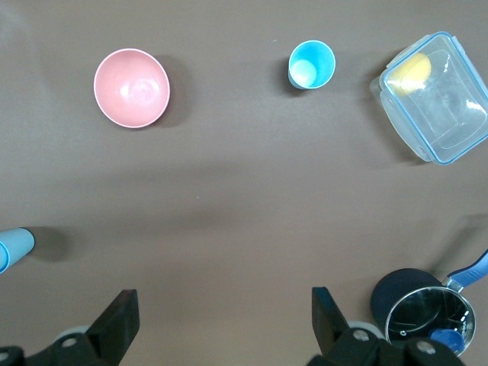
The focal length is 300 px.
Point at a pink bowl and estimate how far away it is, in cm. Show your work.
Position in the image: (131, 84)
Endpoints: (103, 60), (159, 116)
Size in pixels = √((159 − 103)² + (116 − 60)²) = 79 px
Actual size ≈ 13.4 cm
Distance from the camera = focal length × actual size ÷ size in pixels = 300 × 13.4 ÷ 79 = 50.9 cm
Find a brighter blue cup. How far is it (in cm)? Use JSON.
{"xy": [313, 60], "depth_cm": 54.1}
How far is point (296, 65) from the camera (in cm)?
55.3
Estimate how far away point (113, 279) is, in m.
0.637
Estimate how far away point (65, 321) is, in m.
0.656
